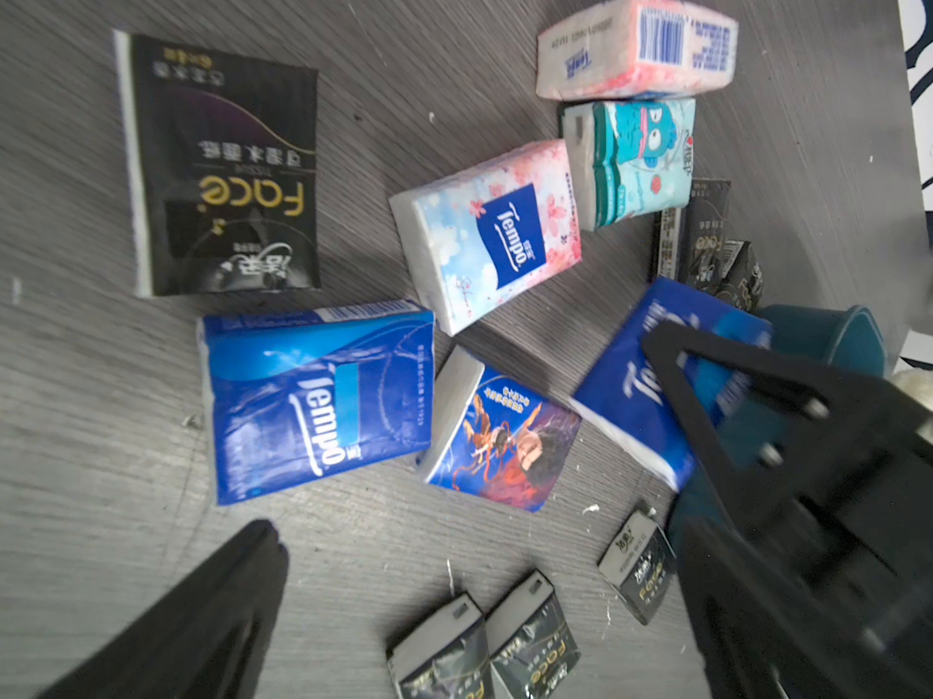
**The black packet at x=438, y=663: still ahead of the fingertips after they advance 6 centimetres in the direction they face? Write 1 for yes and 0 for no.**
0

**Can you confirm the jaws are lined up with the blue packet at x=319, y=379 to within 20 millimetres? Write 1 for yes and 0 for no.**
0

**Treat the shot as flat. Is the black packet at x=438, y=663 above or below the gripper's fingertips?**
Below.

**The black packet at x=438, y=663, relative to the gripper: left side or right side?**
Left.

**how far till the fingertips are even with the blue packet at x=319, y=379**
49 millimetres.

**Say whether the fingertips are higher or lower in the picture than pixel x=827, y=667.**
Higher.

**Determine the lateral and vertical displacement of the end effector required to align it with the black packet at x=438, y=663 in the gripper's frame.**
Left: 15 millimetres, down: 140 millimetres.

